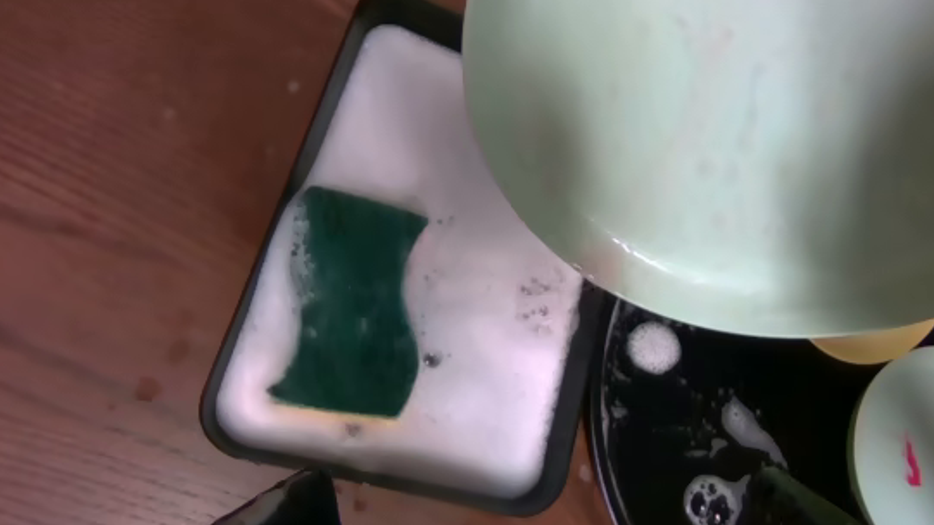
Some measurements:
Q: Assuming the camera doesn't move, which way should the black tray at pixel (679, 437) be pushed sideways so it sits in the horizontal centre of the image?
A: left
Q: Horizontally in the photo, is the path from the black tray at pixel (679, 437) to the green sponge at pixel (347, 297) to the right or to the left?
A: left
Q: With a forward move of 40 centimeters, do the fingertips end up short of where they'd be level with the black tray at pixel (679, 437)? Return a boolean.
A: false
